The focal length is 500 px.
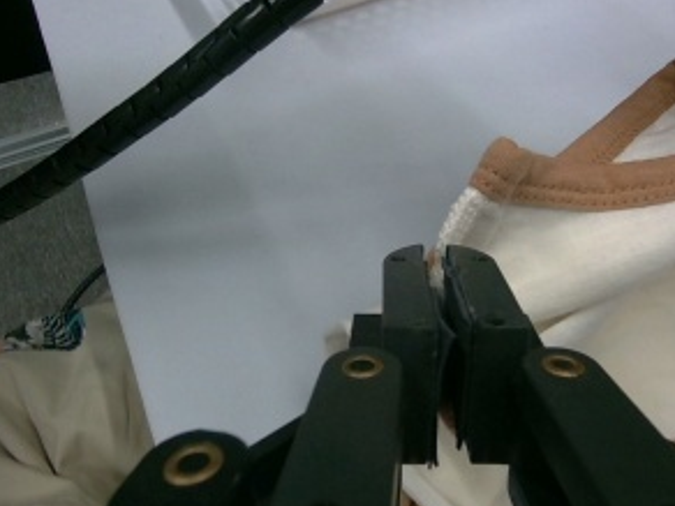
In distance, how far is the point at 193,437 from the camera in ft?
0.21

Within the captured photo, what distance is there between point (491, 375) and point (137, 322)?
6.36 inches

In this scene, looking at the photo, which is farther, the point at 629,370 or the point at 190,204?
the point at 190,204

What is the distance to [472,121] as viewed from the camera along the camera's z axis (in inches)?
9.86

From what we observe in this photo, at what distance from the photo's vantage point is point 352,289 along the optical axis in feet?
0.66

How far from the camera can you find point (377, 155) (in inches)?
9.53

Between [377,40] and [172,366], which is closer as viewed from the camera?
[172,366]

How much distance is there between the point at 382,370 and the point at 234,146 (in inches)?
7.97

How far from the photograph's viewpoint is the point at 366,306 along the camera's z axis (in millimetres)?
195

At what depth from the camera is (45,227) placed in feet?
3.57

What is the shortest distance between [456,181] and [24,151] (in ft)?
4.04

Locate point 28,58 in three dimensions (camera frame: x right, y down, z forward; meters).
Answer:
(-0.702, -0.445, 1.232)

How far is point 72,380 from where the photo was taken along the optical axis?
0.901ft

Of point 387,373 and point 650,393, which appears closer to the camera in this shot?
point 387,373

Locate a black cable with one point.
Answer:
(169,86)

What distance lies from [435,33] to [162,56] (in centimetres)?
15.9

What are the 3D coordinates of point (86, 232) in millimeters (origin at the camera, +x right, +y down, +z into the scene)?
(-502, -42, 1070)

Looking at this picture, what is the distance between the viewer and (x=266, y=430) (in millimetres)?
172
